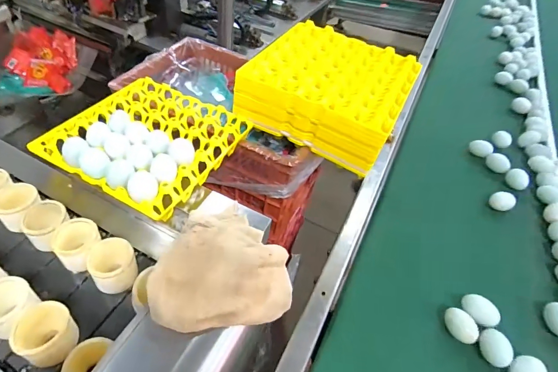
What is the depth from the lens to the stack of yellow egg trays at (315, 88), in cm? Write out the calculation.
Edges: (244, 63), (392, 133)
True size across the line of sight ≈ 33.2 cm
Size in the image = √((392 − 244)² + (133 − 63)²) = 164 px
Focal length ≈ 340 px
Distance = focal length × true size / size in the image = 340 × 33.2 / 164 = 68.8 cm
